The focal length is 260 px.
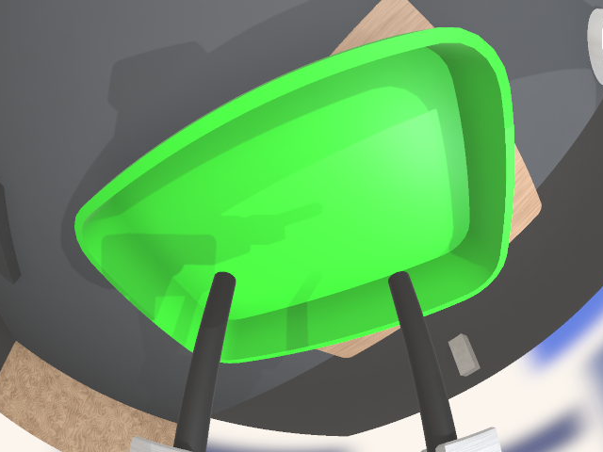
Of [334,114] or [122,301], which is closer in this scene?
[334,114]

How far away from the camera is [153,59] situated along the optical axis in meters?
0.135

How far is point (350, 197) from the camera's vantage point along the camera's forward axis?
7.67 inches

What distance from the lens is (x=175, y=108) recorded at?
0.516ft

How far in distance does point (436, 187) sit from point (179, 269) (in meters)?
0.243

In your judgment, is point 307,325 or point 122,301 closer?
point 307,325

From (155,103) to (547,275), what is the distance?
266.0 centimetres

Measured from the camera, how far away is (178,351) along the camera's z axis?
13.79 inches

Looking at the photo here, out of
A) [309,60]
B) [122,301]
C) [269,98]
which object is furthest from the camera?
[122,301]

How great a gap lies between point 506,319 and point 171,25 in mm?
2846

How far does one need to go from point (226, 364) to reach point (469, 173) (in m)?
0.413

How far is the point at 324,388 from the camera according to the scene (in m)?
2.376

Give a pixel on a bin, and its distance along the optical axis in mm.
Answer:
[320,198], 195 mm

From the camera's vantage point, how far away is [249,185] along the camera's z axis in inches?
7.40

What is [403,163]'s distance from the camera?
0.586ft

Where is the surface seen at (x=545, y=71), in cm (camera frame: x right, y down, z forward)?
(21.0, -13.4, 12.7)

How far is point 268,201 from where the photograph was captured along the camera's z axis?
0.641 feet

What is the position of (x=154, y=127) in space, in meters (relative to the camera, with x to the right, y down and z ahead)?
(-0.108, -0.072, 0.164)
